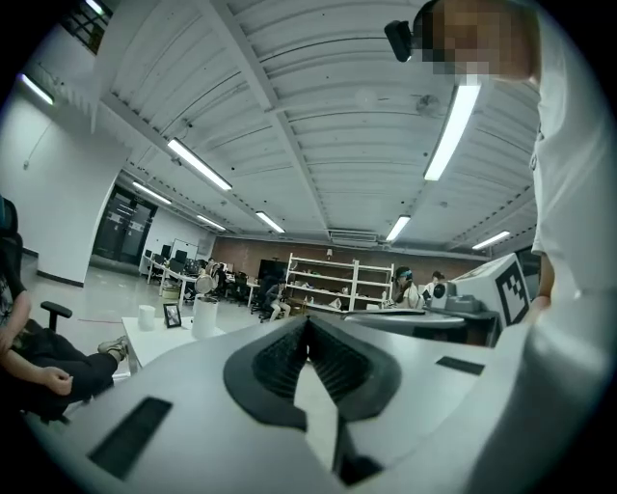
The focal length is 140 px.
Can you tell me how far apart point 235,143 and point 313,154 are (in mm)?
1155

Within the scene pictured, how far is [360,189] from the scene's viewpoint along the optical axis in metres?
2.397

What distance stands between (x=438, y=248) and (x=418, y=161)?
366.6 centimetres

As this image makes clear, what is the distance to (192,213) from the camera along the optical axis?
4.221 meters

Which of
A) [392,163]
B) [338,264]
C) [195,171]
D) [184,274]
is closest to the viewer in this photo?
[392,163]

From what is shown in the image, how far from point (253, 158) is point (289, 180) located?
740mm

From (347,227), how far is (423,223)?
1994 mm

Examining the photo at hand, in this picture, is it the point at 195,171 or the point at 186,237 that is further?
the point at 186,237

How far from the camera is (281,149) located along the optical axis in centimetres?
180.5

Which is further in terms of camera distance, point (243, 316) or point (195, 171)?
point (243, 316)

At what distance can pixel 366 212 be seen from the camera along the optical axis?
3110 millimetres

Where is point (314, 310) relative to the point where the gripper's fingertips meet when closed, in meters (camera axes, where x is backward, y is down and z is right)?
(-4.119, 1.871, 0.202)

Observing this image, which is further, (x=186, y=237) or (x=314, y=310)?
(x=186, y=237)

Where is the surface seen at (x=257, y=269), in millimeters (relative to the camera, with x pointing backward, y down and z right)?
(-5092, 819, -1811)

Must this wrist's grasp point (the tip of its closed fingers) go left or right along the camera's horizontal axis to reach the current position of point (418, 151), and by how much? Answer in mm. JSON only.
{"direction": "right", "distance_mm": 1376}

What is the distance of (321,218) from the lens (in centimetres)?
336.7

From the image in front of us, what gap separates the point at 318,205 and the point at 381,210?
1.365m

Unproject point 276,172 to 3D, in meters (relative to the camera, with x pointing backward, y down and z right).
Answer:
(-2.311, -1.287, -0.543)

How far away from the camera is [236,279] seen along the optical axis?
457.0 cm

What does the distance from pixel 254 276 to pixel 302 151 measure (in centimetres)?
440.1

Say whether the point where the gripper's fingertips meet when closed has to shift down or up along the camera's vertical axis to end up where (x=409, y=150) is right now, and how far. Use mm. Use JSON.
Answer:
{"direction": "up", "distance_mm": 1253}

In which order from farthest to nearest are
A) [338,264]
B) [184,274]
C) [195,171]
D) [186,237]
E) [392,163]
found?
[186,237], [338,264], [184,274], [195,171], [392,163]

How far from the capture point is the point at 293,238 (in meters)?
5.173

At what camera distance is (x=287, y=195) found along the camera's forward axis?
2985 mm

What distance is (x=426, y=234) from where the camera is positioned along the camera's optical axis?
342.6 cm

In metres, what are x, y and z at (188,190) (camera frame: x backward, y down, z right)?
(-3.139, -1.529, -3.219)

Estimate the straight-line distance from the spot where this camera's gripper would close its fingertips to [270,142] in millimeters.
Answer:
2229
